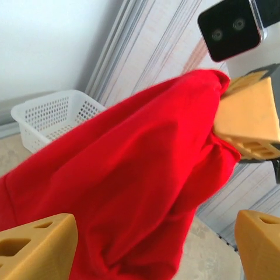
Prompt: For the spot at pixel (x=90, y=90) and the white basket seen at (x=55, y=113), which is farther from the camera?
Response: I think the spot at pixel (x=90, y=90).

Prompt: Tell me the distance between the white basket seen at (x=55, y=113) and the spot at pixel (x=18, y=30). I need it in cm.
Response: The distance is about 22.9 centimeters.

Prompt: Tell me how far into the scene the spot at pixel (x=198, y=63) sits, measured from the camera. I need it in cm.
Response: Close to 64.2 centimeters.

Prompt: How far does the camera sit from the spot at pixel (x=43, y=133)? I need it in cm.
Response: 65.0 centimeters or so.

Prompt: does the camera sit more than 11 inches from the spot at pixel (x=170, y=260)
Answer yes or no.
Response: No

